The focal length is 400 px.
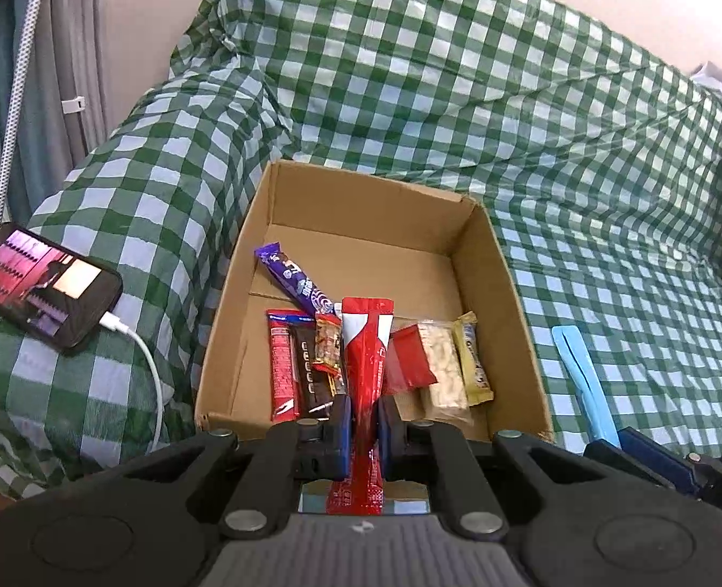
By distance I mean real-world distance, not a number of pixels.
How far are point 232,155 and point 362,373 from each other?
16.92 inches

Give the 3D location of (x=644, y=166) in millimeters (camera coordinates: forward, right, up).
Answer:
(714, 646, 298)

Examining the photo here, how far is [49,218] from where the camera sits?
27.8 cm

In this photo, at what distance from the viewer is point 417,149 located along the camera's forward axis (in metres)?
0.70

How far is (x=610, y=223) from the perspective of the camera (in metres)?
0.78

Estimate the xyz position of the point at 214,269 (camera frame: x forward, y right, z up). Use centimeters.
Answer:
(46.5, -17.8, 3.0)

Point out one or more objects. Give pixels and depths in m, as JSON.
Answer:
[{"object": "red-and-black bar", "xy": [290, 368], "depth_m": 0.384}, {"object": "light blue snack packet", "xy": [584, 378], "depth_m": 0.498}, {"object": "open cardboard box", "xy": [505, 292], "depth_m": 0.409}, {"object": "yellow bar", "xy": [473, 357], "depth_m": 0.419}, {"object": "phone", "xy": [37, 284], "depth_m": 0.227}, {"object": "long red snack packet", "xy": [366, 346], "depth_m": 0.163}]

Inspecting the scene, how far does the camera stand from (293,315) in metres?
0.43

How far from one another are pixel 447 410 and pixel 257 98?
540mm

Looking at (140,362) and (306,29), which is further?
(306,29)

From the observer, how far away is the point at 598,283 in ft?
2.14

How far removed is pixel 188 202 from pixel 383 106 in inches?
17.01

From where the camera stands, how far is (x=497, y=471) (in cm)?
8.5

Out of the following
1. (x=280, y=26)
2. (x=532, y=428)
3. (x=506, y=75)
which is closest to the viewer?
(x=532, y=428)

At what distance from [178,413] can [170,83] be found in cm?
49.9

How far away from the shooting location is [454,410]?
375 mm

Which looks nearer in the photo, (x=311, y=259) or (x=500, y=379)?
(x=500, y=379)

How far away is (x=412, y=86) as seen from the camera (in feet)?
2.12
